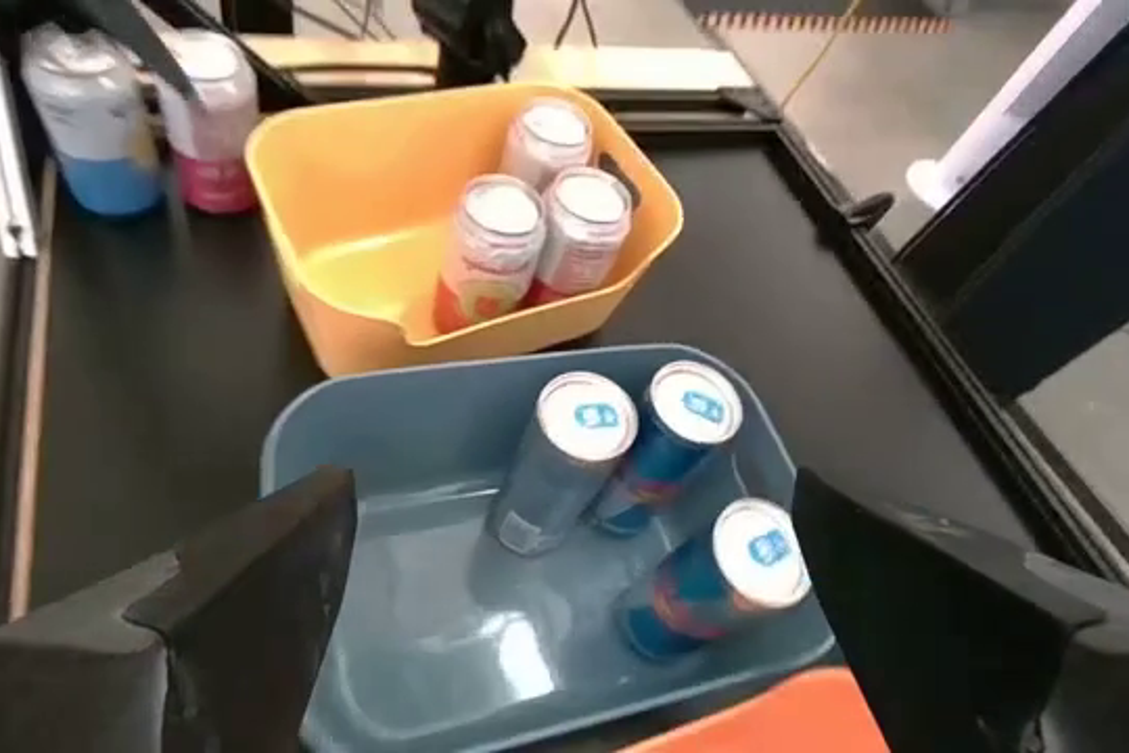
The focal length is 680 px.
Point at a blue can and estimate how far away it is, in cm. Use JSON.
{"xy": [730, 578], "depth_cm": 31.3}
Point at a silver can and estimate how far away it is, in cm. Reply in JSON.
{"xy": [548, 145], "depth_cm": 48.6}
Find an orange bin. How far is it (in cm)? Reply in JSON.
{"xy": [362, 166], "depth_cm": 50.4}
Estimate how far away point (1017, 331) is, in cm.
148.1
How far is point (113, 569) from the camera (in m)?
0.388
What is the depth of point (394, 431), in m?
0.379
